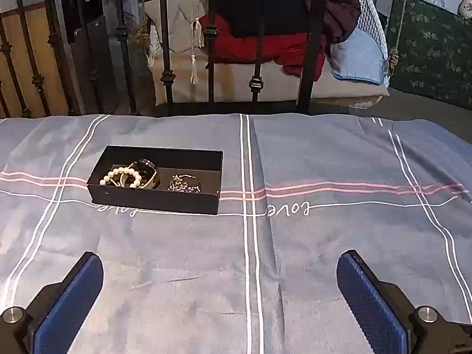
- Let me know the depth of the black jewelry tray at (201, 163). Answer in inches.
= 18.8
- From the image, estimate how long the black jewelry tray at (201, 163) really is. Answer in inches.
= 8.2
